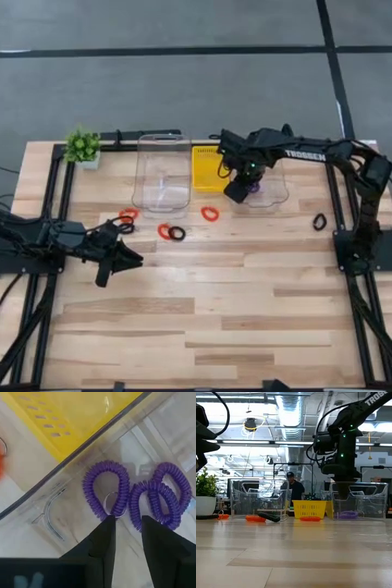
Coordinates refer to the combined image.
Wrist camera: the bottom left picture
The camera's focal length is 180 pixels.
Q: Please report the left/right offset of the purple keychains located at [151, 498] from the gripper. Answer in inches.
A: Right by 1.0 in
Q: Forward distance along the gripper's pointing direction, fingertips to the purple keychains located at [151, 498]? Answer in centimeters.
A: Approximately 5.4 cm
